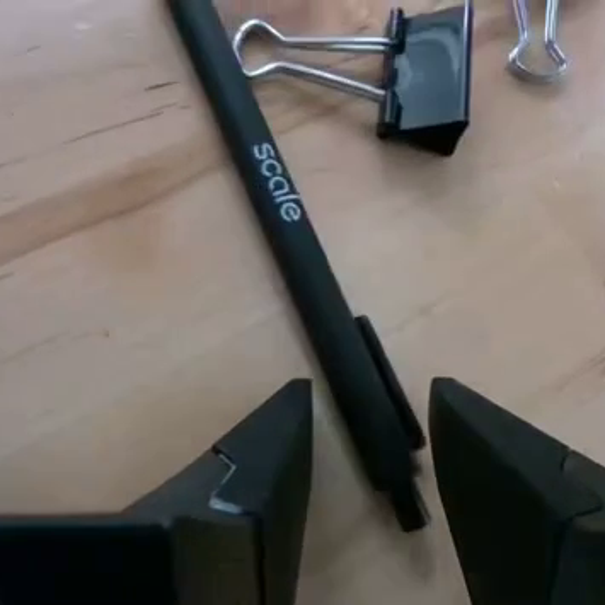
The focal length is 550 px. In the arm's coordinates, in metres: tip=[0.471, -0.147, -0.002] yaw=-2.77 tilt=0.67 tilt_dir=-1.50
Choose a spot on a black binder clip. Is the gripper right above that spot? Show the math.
Black binder clip: pixel (420, 92)
Spot straight below the gripper: (377, 409)
Error right in the picture ~ 0.012 m
Error up in the picture ~ 0.074 m
Picture right, in the arm's axes = (cos(yaw), sin(yaw)) = (cos(-2.77), sin(-2.77)) = (-0.932, -0.363)
Picture up, in the arm's axes = (-sin(yaw), cos(yaw)) = (0.363, -0.932)
Move = error right * picture right + error up * picture up = 0.012 * (-0.932, -0.363) + 0.074 * (0.363, -0.932) = (0.016, -0.073) m
New position = tip + move = (0.471, -0.147) + (0.016, -0.073) = (0.487, -0.220) m
Length of the move = sqrt(0.016**2 + (-0.073)**2) = 0.075 m
Lined up (within 0.02 m)? 0.075 >= 0.02, so no
